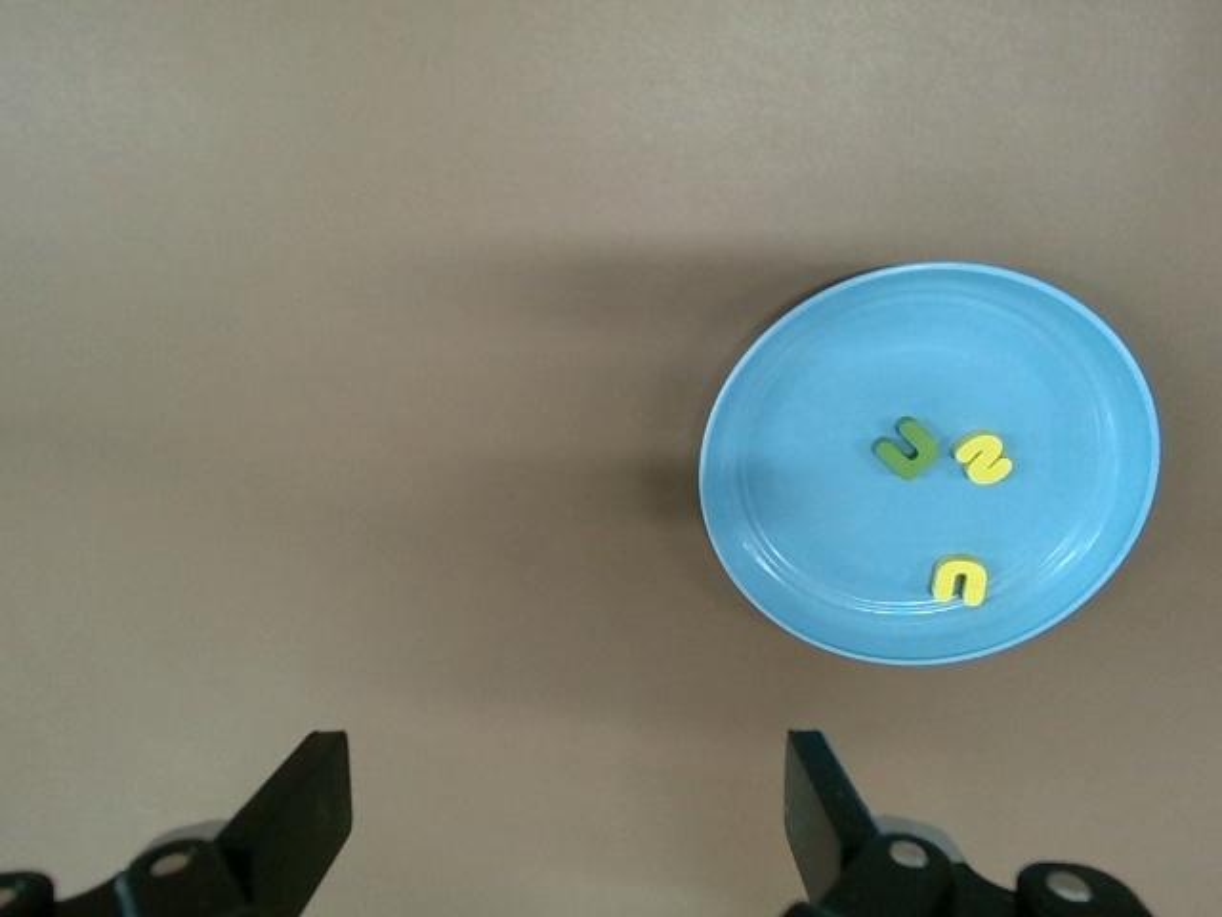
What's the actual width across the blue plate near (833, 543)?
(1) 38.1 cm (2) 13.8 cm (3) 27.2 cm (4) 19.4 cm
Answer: 4
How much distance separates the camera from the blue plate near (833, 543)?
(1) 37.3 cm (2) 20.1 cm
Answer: 1
